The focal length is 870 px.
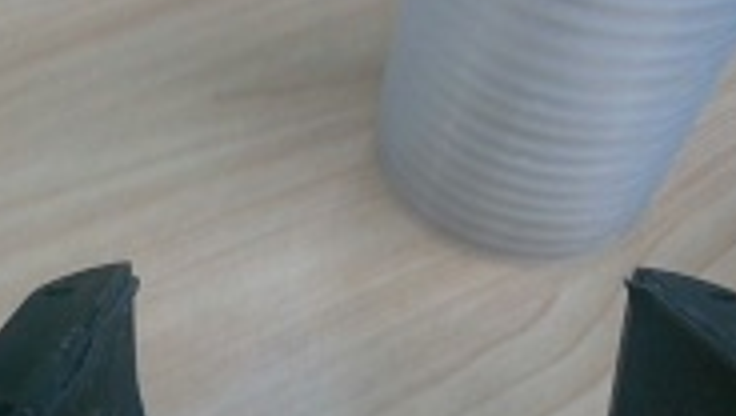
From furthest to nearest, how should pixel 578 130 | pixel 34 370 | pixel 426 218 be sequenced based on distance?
pixel 426 218 > pixel 578 130 > pixel 34 370

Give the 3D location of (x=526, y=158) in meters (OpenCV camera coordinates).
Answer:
(0.032, -0.010, 0.182)

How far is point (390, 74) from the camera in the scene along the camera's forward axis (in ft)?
0.673

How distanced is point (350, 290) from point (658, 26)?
8.2cm

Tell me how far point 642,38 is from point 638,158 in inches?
1.35

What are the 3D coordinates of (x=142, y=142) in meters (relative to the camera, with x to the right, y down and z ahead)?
(-0.057, -0.016, 0.217)

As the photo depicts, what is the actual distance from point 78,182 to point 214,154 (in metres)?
0.034

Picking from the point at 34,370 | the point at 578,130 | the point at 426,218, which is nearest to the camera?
the point at 34,370

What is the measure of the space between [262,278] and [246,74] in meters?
0.071

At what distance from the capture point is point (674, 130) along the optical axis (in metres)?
0.188

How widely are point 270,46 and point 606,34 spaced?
11.5 centimetres

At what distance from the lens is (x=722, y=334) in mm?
87

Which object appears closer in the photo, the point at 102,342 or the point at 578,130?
the point at 102,342

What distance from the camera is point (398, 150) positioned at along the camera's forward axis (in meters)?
0.205

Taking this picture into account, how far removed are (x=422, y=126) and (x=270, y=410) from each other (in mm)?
70

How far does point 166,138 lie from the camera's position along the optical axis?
0.719 ft

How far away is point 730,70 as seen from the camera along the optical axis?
269 mm

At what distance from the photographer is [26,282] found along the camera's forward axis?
0.183 m

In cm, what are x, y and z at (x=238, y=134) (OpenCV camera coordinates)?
(-3.4, -1.9, 22.3)

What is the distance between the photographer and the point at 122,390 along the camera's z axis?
0.301 feet

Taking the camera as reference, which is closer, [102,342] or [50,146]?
[102,342]

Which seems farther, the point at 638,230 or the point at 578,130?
the point at 638,230

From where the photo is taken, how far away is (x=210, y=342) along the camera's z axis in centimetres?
17.9
